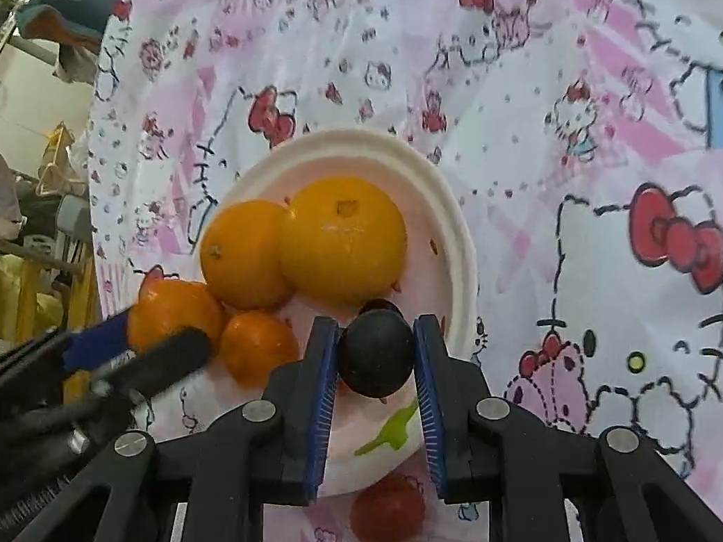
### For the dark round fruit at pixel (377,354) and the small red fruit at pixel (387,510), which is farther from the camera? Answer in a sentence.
When the dark round fruit at pixel (377,354) and the small red fruit at pixel (387,510) are compared by camera distance, the farther is the small red fruit.

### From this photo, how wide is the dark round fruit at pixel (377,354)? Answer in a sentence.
Side to side, the width of the dark round fruit at pixel (377,354) is about 2.4 centimetres.

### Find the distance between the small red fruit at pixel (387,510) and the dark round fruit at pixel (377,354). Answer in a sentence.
The real-world distance between the small red fruit at pixel (387,510) and the dark round fruit at pixel (377,354) is approximately 10.0 centimetres.

